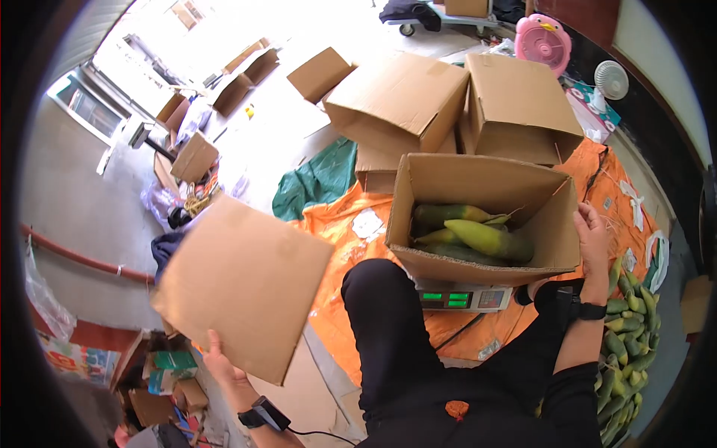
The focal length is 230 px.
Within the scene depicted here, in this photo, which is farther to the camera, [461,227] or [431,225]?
[431,225]

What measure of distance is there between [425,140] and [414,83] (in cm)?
22.6

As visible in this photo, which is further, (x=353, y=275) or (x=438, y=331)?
(x=438, y=331)

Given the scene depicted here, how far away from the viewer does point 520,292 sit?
0.633 m

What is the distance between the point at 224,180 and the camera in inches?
46.45

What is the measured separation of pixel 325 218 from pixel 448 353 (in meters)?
0.709

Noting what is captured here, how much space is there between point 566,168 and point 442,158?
914mm

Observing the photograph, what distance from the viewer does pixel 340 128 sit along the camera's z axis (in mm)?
792

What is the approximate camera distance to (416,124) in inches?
20.68

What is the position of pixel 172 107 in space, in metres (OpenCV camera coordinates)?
(-2.095, -1.238, 1.515)

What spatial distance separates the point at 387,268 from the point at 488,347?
546 millimetres

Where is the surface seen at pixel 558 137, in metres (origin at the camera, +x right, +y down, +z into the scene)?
(0.676, -0.308, 0.570)

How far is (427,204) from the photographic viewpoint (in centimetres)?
56.1

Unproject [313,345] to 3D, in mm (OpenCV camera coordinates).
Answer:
(-221, 482, 803)

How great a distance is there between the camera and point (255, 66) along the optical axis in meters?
1.628

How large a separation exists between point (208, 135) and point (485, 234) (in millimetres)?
2422

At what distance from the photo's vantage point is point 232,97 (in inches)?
63.82

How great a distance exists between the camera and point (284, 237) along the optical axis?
47.4 centimetres

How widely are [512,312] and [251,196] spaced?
1.353 m

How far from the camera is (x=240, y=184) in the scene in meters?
1.217
